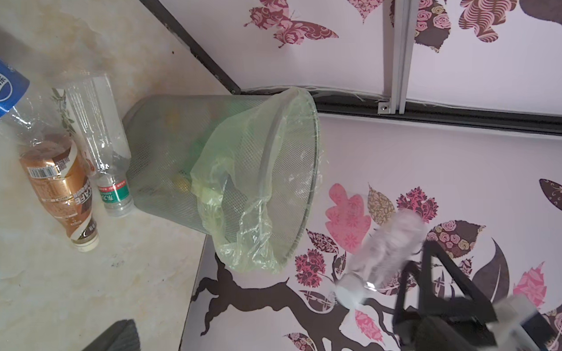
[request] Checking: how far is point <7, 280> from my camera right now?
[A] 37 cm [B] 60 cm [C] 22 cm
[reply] A
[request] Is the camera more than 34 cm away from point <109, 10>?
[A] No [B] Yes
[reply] B
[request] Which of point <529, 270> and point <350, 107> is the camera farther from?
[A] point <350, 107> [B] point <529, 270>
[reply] A
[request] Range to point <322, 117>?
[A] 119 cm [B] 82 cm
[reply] B
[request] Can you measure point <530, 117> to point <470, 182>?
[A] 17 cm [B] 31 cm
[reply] A
